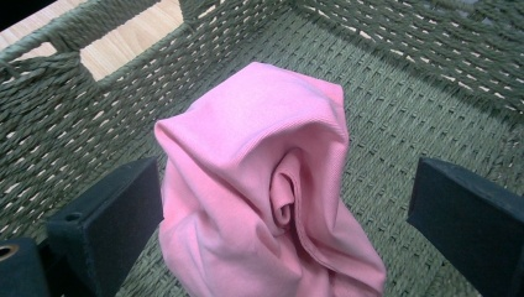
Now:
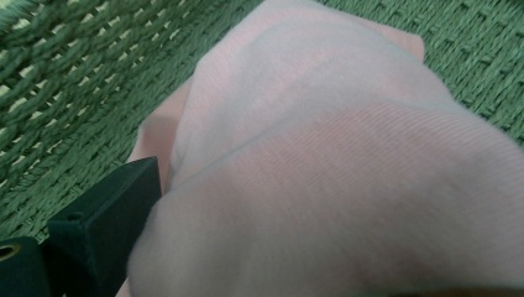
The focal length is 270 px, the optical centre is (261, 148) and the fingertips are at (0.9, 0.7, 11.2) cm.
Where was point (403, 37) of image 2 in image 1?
[330, 87]
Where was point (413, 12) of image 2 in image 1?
[338, 72]
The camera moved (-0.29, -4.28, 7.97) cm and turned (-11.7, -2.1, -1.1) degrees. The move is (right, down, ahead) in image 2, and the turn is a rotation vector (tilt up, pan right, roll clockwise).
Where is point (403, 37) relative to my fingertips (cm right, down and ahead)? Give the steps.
Same point in image 1: (330, 87)
Lens distortion: small
Corrected for the turn = (330, 87) rotated by (11.7, 2.1, 1.1) degrees = (348, 26)
Shift in x = 348 - 403 = -55 px
Pixels from centre = 348 - 261 = 87 px
Depth = (focal length × move right - pixels from centre × move ahead) / shift = (270 × (-0.29) - 87 × 7.97) / (-55) = (-78.3 - 693.39) / (-55) = -771.69 / (-55) = 14.0 cm
Right of the camera = (x - centre x) × depth / focal length = (403 - 261) × 14.0 / 270 = 7.4 cm
Down from the camera = (y - centre y) × depth / focal length = (37 - 148) × 14.0 / 270 = -5.8 cm
From the fingertips = (right, down, depth) - fingertips = (7.4, -5.8, 14.0) - (0.9, 0.7, 11.2) = (6.5, -6.5, 2.8) cm
Between the fingers? no
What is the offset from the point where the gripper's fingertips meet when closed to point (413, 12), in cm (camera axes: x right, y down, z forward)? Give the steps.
Same point in image 1: (338, 72)
Lens distortion: small
Corrected for the turn = (338, 72) rotated by (11.7, 2.1, 1.1) degrees = (358, 8)
Shift in x = 358 - 413 = -55 px
Pixels from centre = 358 - 261 = 97 px
Depth = (focal length × move right - pixels from centre × move ahead) / shift = (270 × (-0.29) - 97 × 7.97) / (-55) = (-78.3 - 773.09) / (-55) = -851.39 / (-55) = 15.5 cm
Right of the camera = (x - centre x) × depth / focal length = (413 - 261) × 15.5 / 270 = 8.7 cm
Down from the camera = (y - centre y) × depth / focal length = (12 - 148) × 15.5 / 270 = -7.8 cm
From the fingertips = (right, down, depth) - fingertips = (8.7, -7.8, 15.5) - (0.9, 0.7, 11.2) = (7.8, -8.5, 4.3) cm
Between the fingers? no
